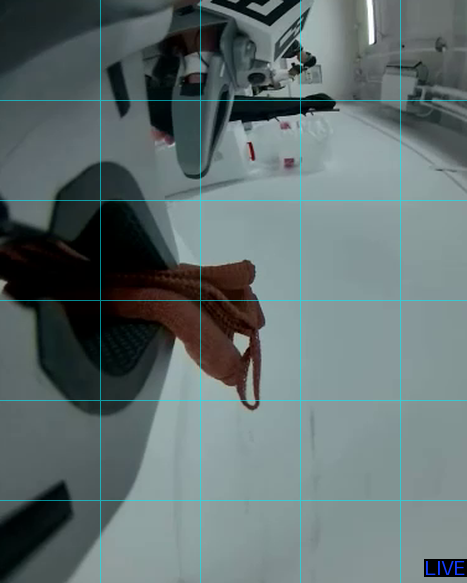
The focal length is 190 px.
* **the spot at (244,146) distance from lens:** 0.90m
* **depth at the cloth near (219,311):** 0.10m
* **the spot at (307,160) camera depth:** 0.89m
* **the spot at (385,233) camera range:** 0.53m
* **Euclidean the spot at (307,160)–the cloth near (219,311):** 1.17m
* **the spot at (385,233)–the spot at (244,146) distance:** 0.85m
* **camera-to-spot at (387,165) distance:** 0.80m
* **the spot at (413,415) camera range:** 0.25m
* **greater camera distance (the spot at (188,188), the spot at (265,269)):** the spot at (188,188)
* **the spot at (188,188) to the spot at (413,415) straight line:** 1.42m
